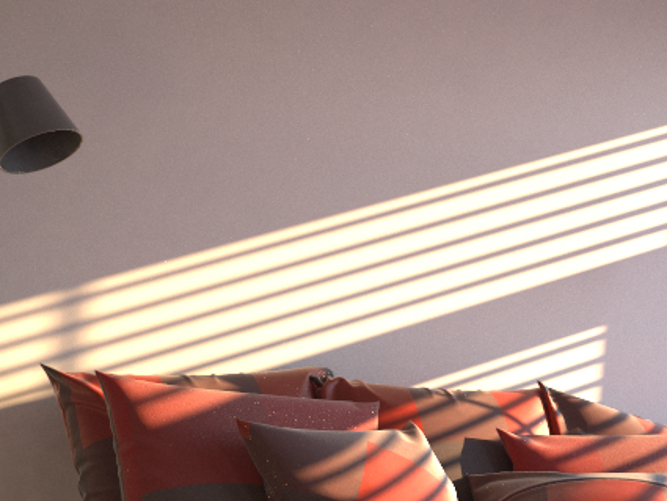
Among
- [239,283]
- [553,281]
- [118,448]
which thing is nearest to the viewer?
[118,448]

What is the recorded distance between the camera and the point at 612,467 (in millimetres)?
3515

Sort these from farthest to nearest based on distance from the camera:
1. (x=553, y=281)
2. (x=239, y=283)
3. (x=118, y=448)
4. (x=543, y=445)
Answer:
(x=553, y=281) → (x=239, y=283) → (x=543, y=445) → (x=118, y=448)

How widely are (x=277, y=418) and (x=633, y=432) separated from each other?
109cm

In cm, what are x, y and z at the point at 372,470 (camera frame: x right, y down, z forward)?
(9, 50, 316)

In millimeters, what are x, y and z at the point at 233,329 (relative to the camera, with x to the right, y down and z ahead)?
(-276, 218, 3867)

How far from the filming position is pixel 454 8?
13.5ft

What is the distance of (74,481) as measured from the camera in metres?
3.72

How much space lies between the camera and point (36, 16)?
378 cm

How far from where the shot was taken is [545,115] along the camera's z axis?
417 centimetres

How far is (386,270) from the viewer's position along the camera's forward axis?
4.00 metres

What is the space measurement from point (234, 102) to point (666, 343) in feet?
4.92

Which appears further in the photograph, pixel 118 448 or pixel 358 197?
pixel 358 197

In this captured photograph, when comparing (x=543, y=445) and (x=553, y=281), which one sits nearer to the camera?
(x=543, y=445)

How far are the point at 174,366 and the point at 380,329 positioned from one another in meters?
0.60

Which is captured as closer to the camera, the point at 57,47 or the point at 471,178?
the point at 57,47

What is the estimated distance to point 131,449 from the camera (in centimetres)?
316

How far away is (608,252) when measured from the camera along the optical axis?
4.20 metres

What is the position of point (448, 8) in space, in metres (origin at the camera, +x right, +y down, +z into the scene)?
(0.33, -0.69, 4.10)

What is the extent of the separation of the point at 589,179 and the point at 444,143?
1.55 feet

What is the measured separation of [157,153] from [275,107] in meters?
0.35

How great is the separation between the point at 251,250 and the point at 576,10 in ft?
4.04

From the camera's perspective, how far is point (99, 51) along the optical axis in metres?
3.82
